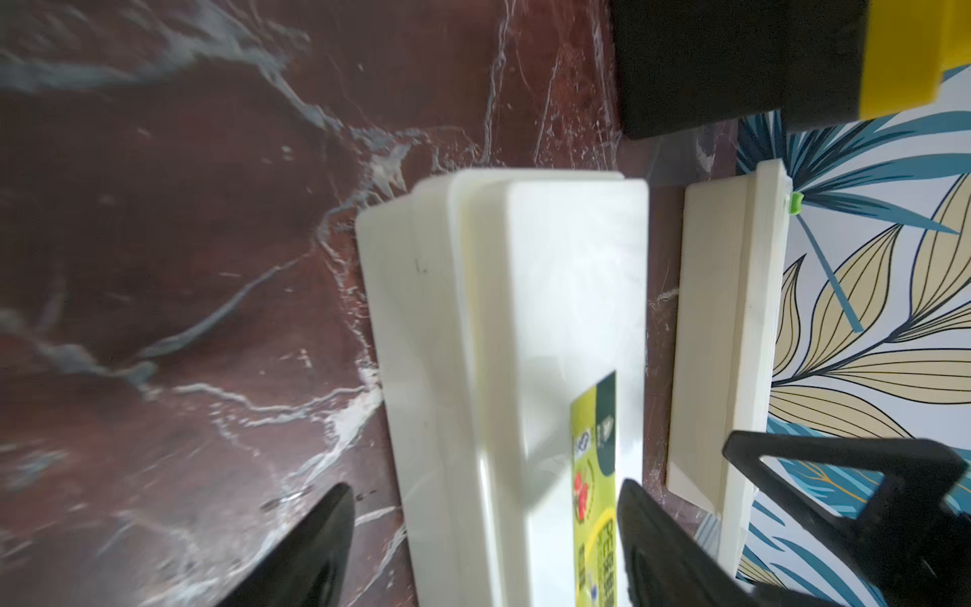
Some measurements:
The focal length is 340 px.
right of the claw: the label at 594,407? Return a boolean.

True

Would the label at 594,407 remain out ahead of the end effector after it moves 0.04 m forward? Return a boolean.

False

